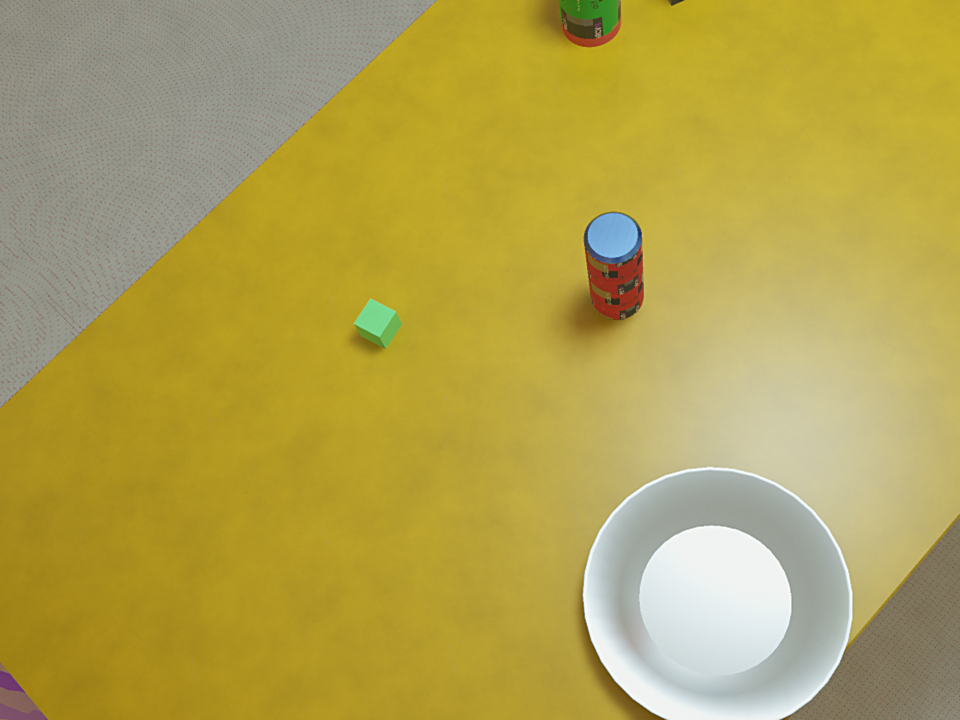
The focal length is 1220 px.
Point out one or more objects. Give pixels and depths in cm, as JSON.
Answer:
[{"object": "can", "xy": [615, 265], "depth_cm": 109.9}]

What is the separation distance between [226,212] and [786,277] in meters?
0.597

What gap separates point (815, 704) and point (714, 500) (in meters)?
0.935

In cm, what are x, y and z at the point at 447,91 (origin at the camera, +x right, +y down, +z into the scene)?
(-3.6, -29.6, 134.6)

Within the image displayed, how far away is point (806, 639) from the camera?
1066 mm

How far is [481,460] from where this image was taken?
1.180 m

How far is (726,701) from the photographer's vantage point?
1053mm

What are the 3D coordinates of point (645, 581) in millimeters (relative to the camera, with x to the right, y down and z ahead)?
(151, 202, 1110)

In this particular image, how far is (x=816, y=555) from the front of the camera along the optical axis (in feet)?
3.562

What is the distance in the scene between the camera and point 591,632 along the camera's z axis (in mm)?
1079

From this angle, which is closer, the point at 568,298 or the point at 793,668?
the point at 793,668

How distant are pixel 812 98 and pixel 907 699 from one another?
1053 mm

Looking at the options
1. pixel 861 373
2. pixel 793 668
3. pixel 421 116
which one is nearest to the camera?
pixel 793 668

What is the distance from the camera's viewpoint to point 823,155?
1253 mm

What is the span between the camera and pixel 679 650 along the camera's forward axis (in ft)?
3.555

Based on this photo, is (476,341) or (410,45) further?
(410,45)

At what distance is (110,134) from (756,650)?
6.189 ft

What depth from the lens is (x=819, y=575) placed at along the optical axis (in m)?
1.081
